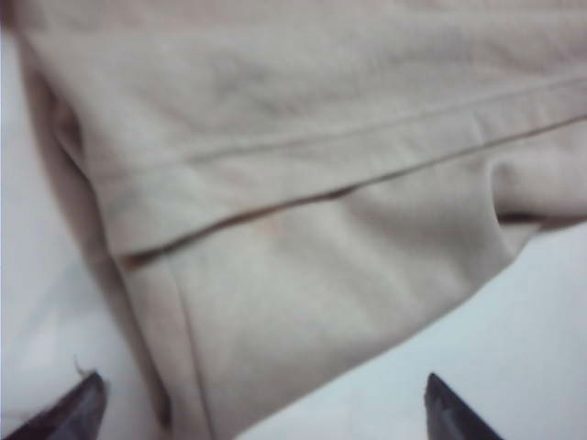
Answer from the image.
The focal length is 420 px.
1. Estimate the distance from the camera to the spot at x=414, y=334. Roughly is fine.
18 centimetres.
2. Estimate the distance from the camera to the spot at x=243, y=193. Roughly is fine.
14 centimetres.
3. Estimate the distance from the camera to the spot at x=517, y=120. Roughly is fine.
21 centimetres.
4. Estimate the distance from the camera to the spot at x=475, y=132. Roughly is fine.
19 centimetres.
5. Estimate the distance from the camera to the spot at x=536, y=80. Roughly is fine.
21 centimetres.
